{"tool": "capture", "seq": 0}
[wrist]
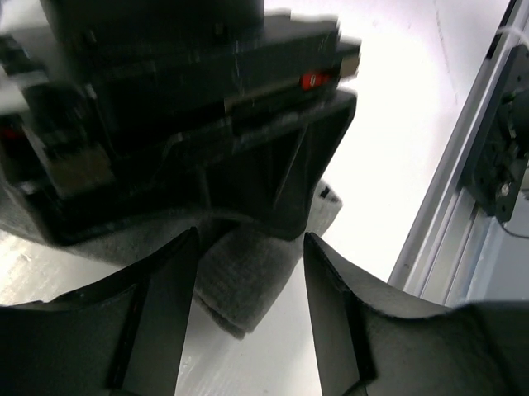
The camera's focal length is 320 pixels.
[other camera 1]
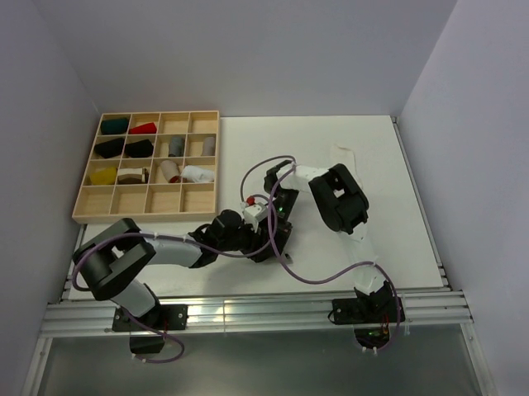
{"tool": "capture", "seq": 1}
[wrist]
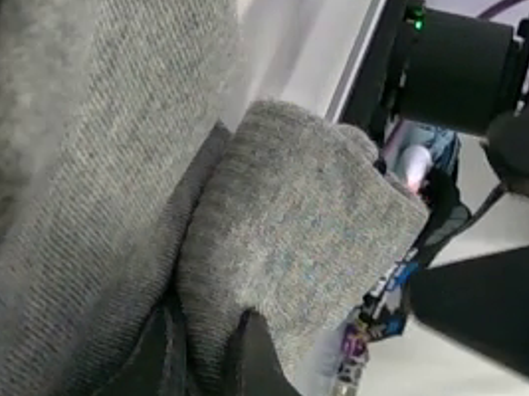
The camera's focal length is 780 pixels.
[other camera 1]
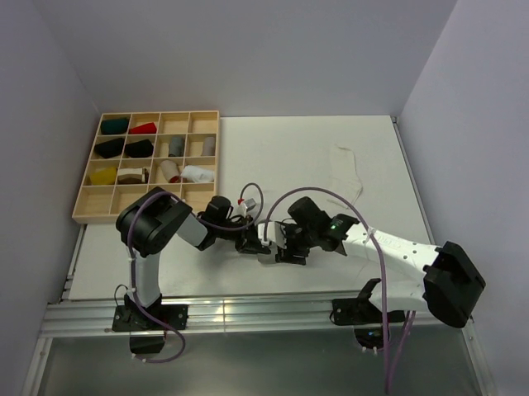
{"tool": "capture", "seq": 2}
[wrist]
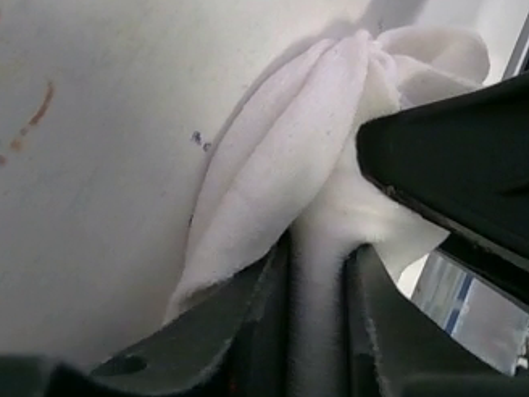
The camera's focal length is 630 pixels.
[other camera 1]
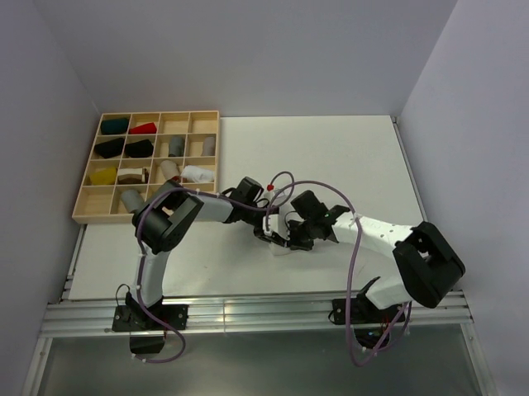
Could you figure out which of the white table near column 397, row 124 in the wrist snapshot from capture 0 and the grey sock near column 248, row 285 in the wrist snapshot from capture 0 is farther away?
The white table.
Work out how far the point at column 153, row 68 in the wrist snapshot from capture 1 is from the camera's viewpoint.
Approx. 115 mm.
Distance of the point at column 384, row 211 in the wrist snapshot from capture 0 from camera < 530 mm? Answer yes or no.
Yes.
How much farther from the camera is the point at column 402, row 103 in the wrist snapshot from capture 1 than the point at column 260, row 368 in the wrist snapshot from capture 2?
334 mm.
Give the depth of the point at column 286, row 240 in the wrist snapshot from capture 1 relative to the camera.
Approx. 146 mm.
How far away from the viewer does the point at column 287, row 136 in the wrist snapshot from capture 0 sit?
Approx. 109 mm.
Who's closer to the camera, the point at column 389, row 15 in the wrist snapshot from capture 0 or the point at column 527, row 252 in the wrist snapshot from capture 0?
The point at column 389, row 15 in the wrist snapshot from capture 0.
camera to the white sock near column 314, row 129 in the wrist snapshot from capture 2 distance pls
Approx. 130 mm.
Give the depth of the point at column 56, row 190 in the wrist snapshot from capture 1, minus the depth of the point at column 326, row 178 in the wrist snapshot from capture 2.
-32 mm.
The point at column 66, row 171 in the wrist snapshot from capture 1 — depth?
Approx. 103 mm.
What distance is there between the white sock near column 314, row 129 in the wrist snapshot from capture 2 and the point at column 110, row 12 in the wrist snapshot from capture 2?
Approx. 50 mm.
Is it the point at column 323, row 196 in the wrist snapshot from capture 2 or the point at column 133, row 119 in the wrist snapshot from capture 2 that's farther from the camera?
The point at column 323, row 196 in the wrist snapshot from capture 2.
